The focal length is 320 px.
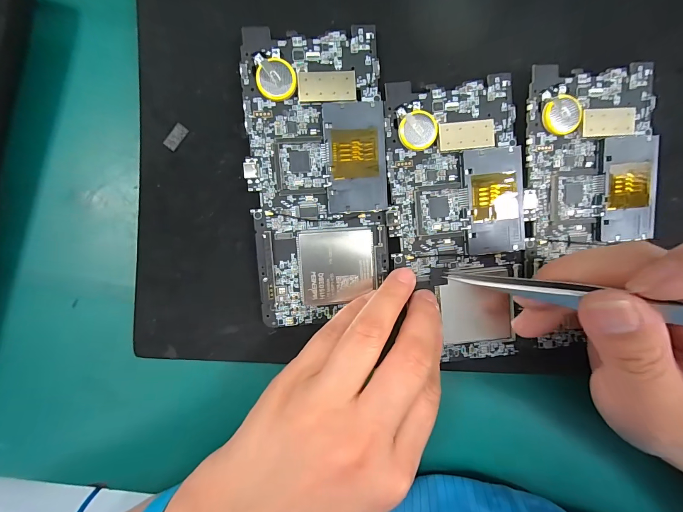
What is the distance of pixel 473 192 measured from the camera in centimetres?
17.5

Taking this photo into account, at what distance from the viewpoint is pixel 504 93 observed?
0.570 ft

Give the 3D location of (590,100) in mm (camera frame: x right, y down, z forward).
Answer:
(136, -85, 173)

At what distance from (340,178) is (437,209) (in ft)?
0.188

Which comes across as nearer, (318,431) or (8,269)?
(318,431)

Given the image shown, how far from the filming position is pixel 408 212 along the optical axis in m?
0.178

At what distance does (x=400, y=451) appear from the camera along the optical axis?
131 mm

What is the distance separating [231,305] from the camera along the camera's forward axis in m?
0.184

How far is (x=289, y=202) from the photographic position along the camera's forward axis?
173 millimetres

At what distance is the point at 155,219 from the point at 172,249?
0.73 inches

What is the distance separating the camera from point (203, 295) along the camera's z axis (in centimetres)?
18.3

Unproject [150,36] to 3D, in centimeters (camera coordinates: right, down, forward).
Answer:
(-10.0, -11.6, 16.7)

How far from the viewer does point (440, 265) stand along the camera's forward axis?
0.594ft

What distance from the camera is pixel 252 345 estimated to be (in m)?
0.184

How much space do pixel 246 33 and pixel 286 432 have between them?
0.191m

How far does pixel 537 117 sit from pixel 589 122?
0.092 ft

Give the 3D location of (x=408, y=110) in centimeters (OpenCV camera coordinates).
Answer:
(3.6, -7.9, 17.3)

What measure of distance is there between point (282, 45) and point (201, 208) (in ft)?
0.318

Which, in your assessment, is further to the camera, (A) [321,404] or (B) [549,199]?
(B) [549,199]

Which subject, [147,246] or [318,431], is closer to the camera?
[318,431]

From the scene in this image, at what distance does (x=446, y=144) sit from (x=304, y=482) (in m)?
0.173

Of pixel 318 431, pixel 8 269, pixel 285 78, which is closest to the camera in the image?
pixel 318 431

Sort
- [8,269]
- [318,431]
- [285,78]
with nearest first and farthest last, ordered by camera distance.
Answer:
[318,431] → [285,78] → [8,269]
